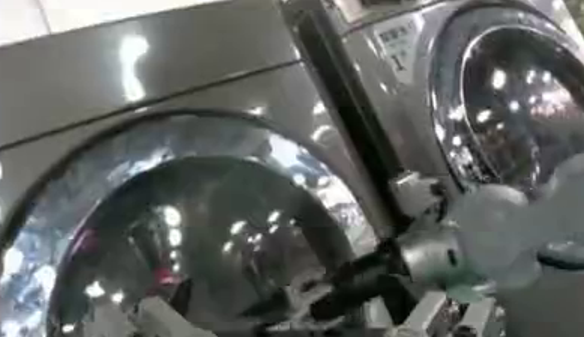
Find a door. Give the pixel, then the depth in centimetres. Answer: <176, 265>, 67 centimetres
What's the depth of the spot at pixel <185, 9> in this frame (centimetres)? Roughly is fine. Answer: 76
